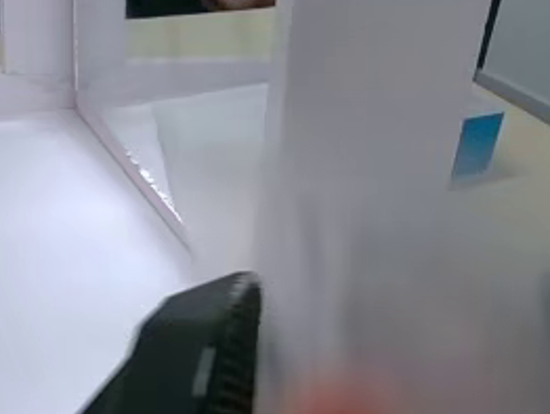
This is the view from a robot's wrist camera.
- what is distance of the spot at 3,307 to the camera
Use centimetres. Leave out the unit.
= 18.5
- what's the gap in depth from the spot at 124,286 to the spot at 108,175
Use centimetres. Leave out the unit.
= 4.5
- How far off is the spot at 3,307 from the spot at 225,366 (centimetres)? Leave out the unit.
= 12.3
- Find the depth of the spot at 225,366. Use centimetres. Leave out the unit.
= 7.5
